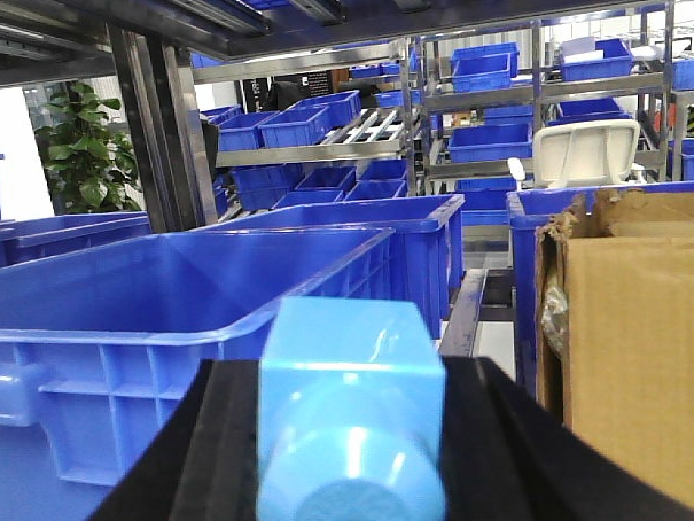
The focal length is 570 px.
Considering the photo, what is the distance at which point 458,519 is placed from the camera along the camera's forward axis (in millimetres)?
76

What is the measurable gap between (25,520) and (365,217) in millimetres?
876

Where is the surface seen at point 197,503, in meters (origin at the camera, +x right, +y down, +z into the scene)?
(-0.019, 0.032, 0.075)

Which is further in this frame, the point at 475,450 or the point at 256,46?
the point at 256,46

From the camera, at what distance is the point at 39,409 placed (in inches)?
11.42

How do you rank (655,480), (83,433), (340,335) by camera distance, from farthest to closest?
(655,480)
(83,433)
(340,335)

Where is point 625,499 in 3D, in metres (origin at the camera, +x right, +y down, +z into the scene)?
(0.035, 0.030, 0.072)

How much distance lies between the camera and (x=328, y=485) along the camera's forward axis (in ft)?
0.26

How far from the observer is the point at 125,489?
0.08m

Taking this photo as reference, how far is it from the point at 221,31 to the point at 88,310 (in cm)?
62.9

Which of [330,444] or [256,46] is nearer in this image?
[330,444]

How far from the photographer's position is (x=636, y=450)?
329mm

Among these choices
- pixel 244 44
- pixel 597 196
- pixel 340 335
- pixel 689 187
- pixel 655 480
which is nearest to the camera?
pixel 340 335

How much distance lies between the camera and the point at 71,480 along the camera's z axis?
11.85 inches

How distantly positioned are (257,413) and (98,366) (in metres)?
0.22

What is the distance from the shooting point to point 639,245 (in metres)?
0.31

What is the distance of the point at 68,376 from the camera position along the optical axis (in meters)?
0.29

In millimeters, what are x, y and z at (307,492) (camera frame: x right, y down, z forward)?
(-5, 32, 79)

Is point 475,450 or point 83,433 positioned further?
point 83,433

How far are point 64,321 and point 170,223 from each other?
18.62 inches

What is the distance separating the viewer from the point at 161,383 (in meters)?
0.28

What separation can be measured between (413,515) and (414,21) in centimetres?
99.7

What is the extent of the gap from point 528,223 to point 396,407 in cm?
58.8
